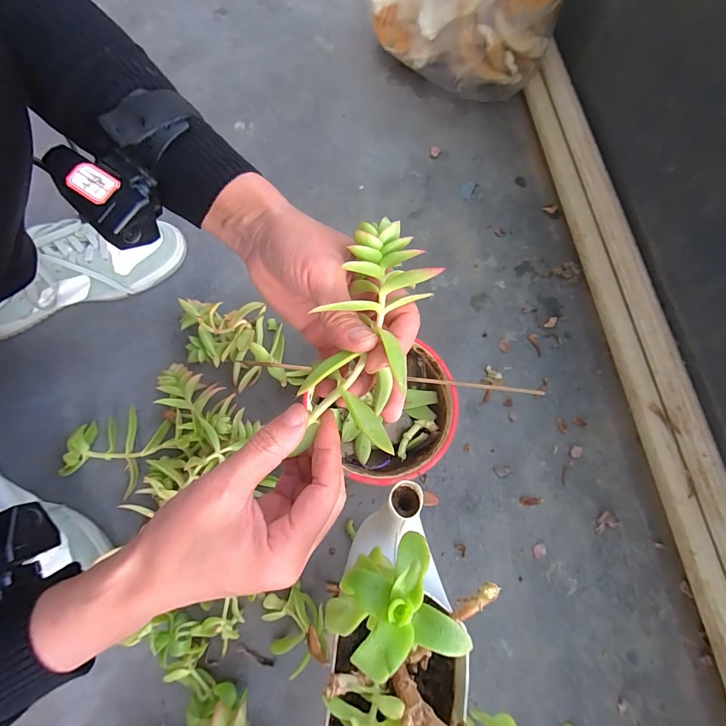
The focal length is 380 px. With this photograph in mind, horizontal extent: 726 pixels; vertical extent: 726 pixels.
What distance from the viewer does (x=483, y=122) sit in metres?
0.531

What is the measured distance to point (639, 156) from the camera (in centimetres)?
42.4

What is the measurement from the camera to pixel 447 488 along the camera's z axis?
406mm

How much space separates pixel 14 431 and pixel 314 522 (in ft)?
1.355

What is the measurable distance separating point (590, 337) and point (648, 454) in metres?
0.139

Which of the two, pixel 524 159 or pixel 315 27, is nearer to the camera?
pixel 524 159

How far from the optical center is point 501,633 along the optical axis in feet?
1.207

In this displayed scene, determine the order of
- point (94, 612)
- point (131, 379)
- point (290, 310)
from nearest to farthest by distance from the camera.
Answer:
point (94, 612) → point (290, 310) → point (131, 379)

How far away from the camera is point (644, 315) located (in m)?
0.404

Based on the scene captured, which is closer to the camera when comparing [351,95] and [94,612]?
[94,612]

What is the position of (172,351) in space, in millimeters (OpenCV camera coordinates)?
(-222, -14, 443)

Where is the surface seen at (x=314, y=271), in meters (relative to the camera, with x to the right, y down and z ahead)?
(-0.026, -0.050, 0.203)

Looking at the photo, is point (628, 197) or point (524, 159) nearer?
point (628, 197)

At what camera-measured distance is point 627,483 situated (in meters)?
0.404

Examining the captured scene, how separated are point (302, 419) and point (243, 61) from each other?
61.6 centimetres

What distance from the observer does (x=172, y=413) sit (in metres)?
0.403

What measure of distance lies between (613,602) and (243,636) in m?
0.353

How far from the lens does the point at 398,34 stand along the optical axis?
52.9 cm

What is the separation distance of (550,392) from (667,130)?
304 millimetres

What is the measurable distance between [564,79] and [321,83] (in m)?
0.341

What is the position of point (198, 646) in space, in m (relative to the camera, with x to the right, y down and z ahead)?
(-0.146, 0.252, 0.350)

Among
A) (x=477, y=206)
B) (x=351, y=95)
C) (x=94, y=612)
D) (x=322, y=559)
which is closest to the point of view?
(x=94, y=612)

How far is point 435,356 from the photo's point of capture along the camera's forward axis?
37.2cm
